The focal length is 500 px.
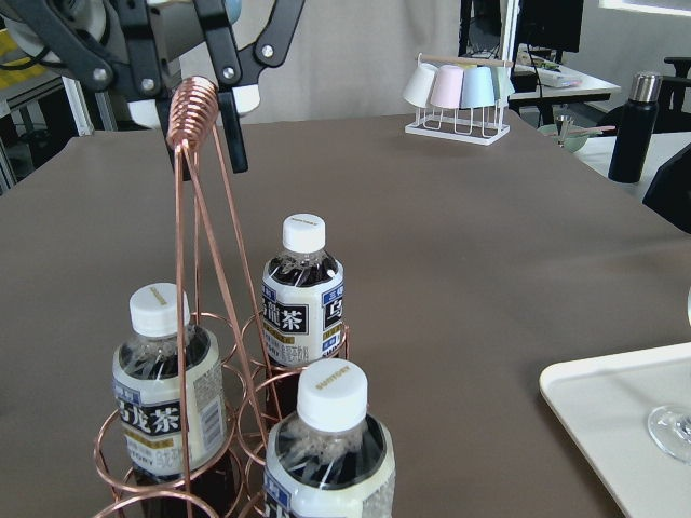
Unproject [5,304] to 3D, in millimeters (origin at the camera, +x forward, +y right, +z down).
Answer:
(667, -457, 64)

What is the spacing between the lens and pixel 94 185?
41.30 inches

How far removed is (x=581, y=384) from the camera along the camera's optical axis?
0.499 m

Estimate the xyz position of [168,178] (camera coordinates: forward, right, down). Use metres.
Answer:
(1.062, -0.378, -0.168)

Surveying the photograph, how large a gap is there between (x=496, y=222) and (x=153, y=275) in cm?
53.7

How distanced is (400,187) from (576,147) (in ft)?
2.195

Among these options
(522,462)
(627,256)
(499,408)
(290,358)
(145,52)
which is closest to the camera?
(145,52)

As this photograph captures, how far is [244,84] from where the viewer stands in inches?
8.91

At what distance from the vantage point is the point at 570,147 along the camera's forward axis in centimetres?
134.4

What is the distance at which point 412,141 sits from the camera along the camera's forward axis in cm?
121.4

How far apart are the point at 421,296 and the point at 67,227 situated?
637mm

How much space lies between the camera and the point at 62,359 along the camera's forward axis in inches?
22.27

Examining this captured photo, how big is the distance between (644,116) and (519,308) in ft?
2.539

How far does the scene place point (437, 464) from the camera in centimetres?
42.7

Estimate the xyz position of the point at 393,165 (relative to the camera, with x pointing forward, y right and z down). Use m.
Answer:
(1.076, 0.100, -0.198)

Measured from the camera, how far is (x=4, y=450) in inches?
18.02

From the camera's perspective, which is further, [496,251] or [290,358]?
[496,251]

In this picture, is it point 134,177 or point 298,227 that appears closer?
point 298,227

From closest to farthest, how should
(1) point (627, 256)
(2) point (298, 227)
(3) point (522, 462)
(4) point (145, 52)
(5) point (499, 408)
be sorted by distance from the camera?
1. (4) point (145, 52)
2. (2) point (298, 227)
3. (3) point (522, 462)
4. (5) point (499, 408)
5. (1) point (627, 256)

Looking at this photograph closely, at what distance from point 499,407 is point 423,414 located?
0.074 metres

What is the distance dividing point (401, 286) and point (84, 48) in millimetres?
510

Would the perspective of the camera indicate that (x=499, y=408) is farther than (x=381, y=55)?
No

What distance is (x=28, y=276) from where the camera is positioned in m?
0.730
